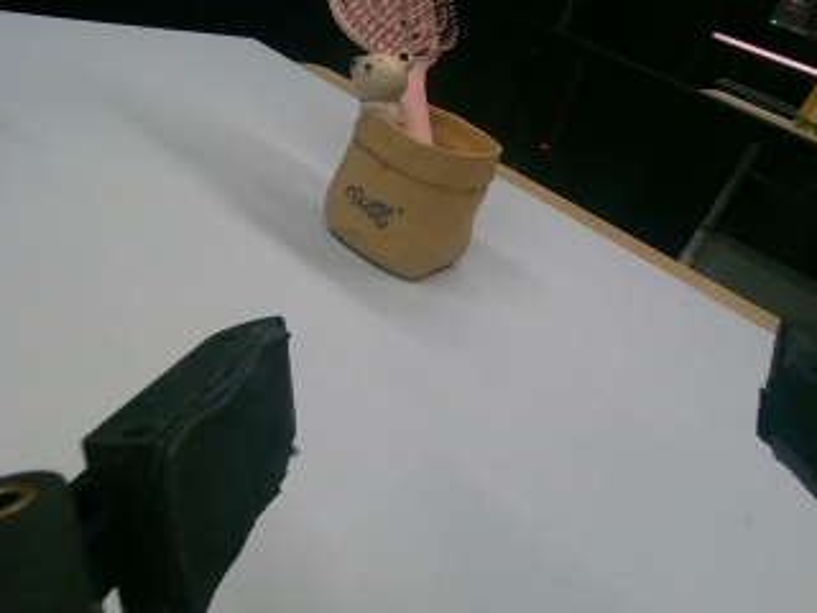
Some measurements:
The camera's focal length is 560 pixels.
How wide is the tan pouch-shaped cup, for grasping purposes? [mm] Answer: approx. 75 mm
I'm wondering how far the pink hairbrush at pixel 391,26 is from the tan pouch-shaped cup at pixel 407,192. [mm] Answer: approx. 103 mm
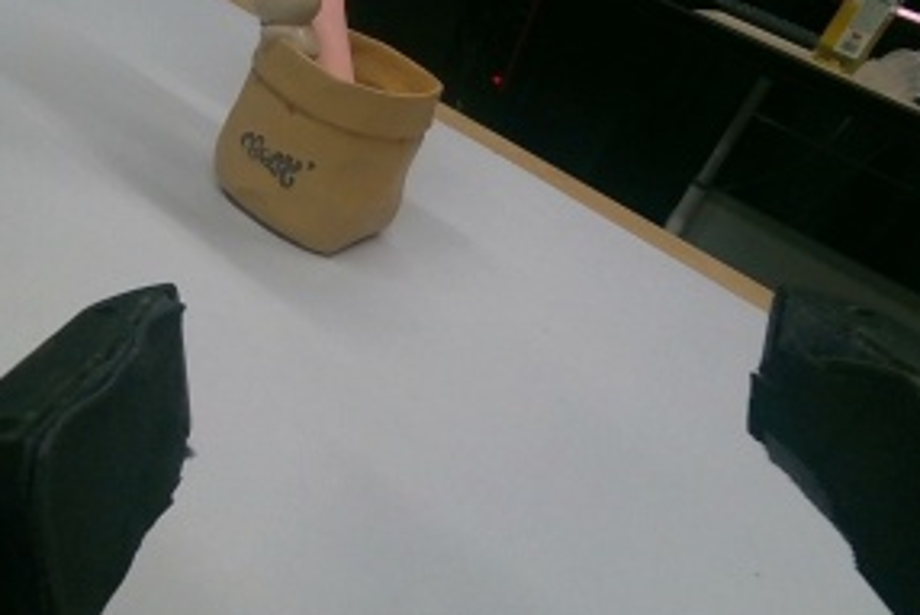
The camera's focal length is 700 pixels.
How wide is the small tan pouch, for grasping purposes? [mm] Answer: approx. 76 mm
